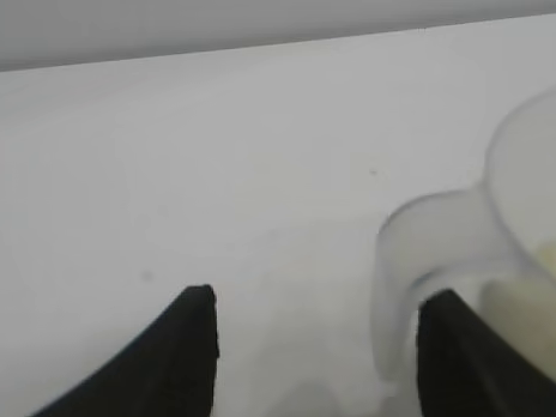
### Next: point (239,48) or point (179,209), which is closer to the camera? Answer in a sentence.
Pretty sure it's point (179,209).

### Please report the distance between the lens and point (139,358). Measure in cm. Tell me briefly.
9.3 cm or so.

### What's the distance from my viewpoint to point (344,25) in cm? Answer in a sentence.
I'd say 31.3 cm.

